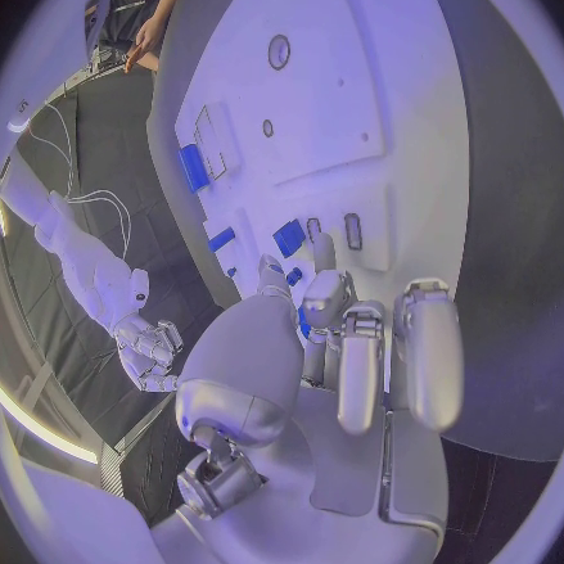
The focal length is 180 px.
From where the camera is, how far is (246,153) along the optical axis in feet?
0.54

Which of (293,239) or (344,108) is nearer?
(344,108)

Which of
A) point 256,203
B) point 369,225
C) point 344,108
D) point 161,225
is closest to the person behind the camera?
point 344,108

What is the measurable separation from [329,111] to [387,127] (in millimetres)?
37

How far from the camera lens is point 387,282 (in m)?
0.13

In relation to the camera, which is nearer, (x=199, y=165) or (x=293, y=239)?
(x=293, y=239)

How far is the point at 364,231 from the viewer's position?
0.377ft

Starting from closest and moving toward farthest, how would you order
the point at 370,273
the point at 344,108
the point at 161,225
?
1. the point at 344,108
2. the point at 370,273
3. the point at 161,225

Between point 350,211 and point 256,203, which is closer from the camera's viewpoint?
point 350,211

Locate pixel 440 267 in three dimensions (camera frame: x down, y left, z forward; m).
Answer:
(-0.009, -0.107, 0.088)

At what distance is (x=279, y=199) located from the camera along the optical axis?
0.548ft

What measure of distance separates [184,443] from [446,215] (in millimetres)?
1207

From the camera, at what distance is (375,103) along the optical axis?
0.226 ft

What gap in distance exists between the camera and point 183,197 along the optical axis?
41.7 cm

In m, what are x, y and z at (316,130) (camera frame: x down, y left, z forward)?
(-0.084, -0.023, 0.101)

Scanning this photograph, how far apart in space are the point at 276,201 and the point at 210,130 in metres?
0.11

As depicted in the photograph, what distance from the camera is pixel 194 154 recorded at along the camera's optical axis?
0.22m

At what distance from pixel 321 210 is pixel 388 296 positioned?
0.266 ft

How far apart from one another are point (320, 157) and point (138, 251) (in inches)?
44.25

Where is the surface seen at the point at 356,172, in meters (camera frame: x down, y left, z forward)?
(-0.061, -0.050, 0.104)

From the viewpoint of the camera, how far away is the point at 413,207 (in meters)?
0.09

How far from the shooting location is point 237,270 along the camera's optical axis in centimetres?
31.0

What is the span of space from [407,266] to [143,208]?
1.18 metres
